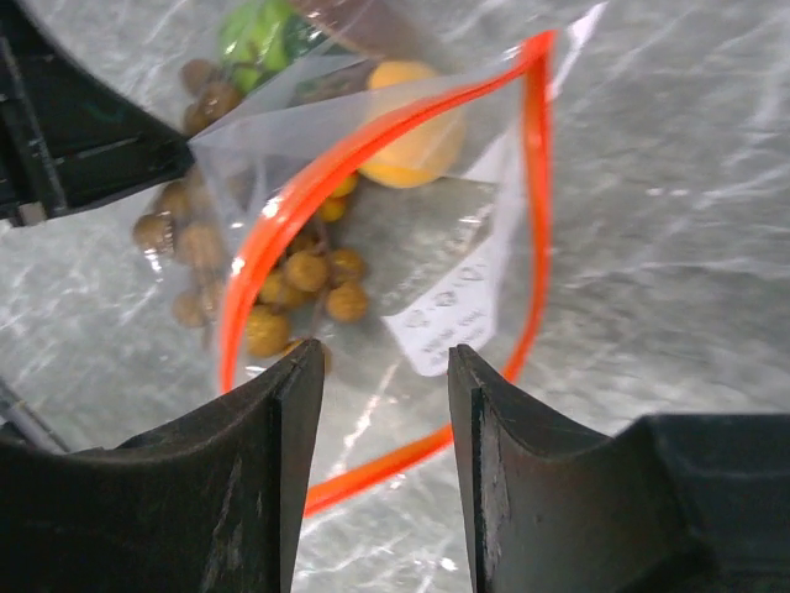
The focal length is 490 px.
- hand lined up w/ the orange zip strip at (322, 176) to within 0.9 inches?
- no
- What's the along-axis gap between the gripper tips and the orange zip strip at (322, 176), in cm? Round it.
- 2 centimetres
